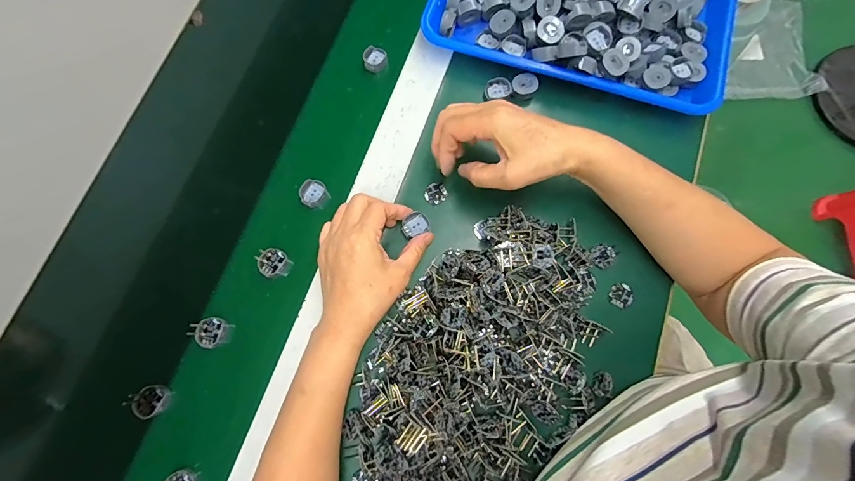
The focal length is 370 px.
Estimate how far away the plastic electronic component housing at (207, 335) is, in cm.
37.2
